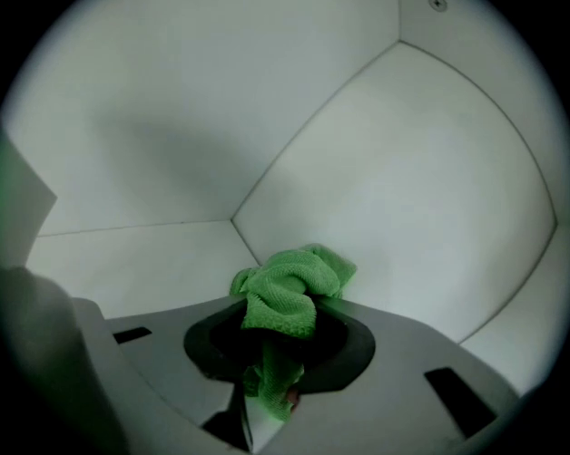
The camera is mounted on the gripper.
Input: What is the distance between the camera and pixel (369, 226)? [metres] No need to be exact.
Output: 0.09
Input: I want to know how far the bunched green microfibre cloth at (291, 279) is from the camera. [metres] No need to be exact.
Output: 0.09
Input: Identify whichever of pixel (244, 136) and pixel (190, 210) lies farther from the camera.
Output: pixel (190, 210)
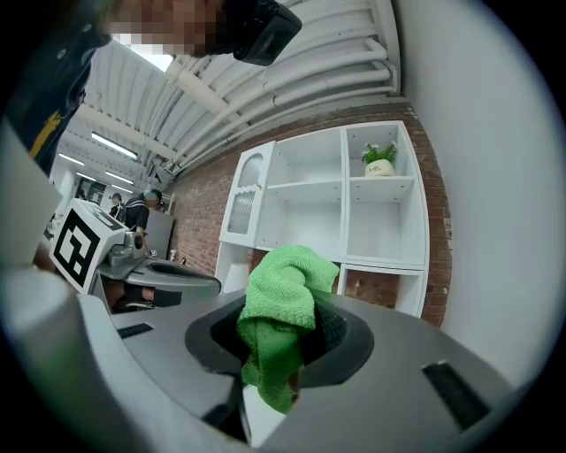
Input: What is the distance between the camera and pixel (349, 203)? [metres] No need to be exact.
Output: 0.47
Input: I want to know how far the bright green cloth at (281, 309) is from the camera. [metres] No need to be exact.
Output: 0.07
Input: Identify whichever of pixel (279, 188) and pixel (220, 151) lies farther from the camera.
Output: pixel (220, 151)
